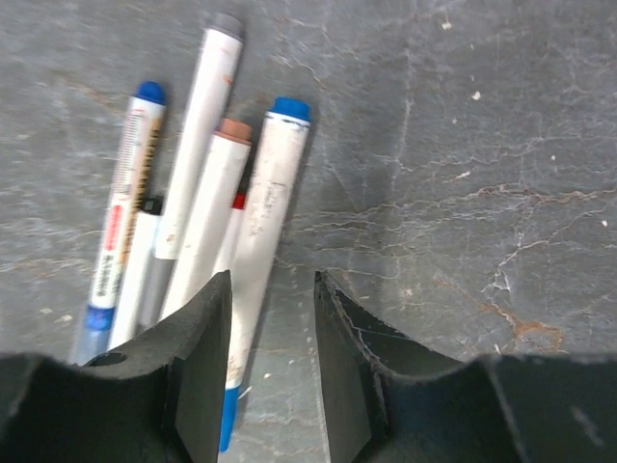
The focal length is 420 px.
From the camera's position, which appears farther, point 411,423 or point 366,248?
point 366,248

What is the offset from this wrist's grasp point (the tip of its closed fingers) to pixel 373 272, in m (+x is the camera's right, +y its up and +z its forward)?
(0.038, 0.001, 0.014)

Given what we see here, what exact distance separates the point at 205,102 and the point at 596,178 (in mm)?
139

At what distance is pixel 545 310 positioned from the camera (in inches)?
6.28

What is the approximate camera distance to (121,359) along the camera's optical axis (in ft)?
0.232

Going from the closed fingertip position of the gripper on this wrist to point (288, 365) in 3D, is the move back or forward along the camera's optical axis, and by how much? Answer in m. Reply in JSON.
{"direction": "forward", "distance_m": 0.024}

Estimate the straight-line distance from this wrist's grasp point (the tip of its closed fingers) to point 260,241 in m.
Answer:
0.015

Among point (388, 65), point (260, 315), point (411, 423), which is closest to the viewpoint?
point (411, 423)

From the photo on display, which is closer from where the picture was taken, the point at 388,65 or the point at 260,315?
the point at 388,65

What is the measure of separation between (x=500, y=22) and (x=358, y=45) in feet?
0.156

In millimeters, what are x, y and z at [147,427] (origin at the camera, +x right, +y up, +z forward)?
(-22, -27, 54)

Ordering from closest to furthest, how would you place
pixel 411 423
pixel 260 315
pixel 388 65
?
pixel 411 423 < pixel 388 65 < pixel 260 315

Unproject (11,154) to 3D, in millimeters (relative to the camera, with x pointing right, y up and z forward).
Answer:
(-129, 33, 170)

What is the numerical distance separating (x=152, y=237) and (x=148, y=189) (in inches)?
0.79

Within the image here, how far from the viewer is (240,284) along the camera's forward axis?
157mm

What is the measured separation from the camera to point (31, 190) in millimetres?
172

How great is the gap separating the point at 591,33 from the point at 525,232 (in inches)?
2.68

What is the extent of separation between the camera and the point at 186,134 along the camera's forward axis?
0.504ft

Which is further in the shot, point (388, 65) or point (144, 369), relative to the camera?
point (388, 65)

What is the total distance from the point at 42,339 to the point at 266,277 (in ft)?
0.375

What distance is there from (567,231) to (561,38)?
0.214 feet

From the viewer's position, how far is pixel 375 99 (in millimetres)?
153

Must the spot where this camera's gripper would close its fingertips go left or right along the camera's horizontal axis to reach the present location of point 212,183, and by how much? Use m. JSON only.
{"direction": "left", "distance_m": 0.022}

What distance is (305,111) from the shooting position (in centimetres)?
14.8

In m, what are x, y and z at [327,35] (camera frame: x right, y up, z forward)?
(0.006, 0.070, 0.150)

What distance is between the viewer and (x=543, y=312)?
160 millimetres

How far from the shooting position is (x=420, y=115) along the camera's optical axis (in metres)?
0.152
